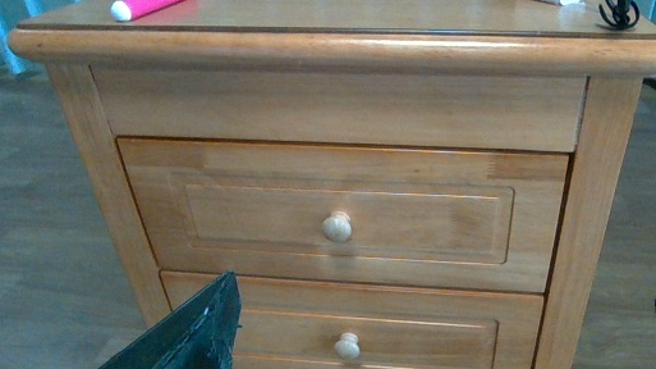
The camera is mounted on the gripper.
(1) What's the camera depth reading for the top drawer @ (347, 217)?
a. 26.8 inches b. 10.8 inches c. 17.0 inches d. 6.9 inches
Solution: c
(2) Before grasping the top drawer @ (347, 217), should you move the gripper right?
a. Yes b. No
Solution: b
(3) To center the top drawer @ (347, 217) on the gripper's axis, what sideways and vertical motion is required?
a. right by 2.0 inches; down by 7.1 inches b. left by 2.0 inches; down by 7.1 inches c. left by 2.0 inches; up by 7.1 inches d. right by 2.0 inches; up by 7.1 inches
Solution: b
